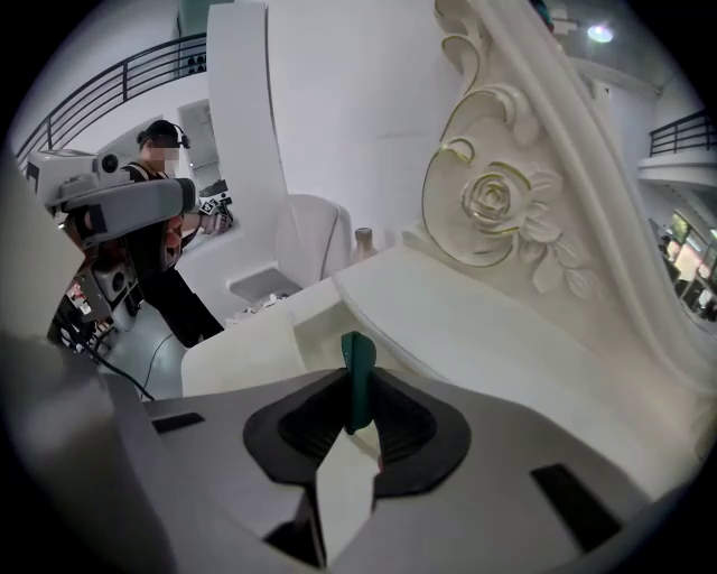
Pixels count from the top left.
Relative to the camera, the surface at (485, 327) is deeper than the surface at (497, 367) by 3.0 cm.
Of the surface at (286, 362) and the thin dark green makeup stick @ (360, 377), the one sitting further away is the surface at (286, 362).
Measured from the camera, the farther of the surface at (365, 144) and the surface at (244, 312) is the surface at (244, 312).
